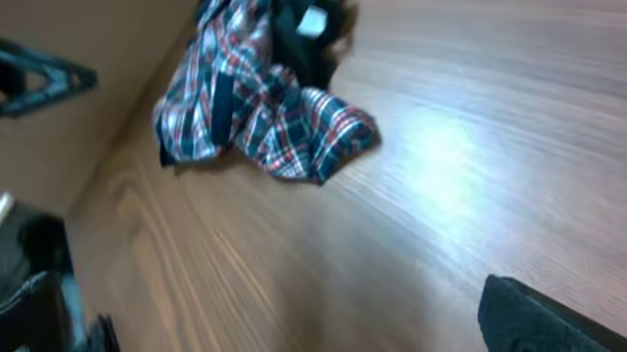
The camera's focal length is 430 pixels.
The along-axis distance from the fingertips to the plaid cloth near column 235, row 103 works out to 38 cm.
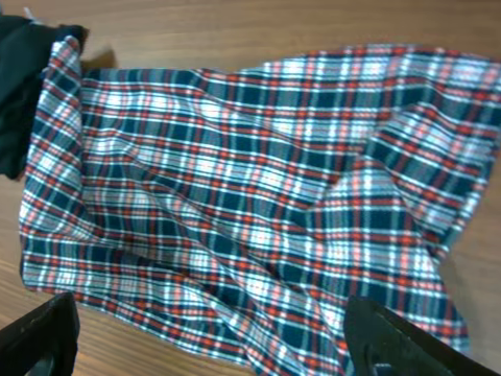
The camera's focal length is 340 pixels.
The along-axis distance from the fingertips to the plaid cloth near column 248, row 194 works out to 29 cm.
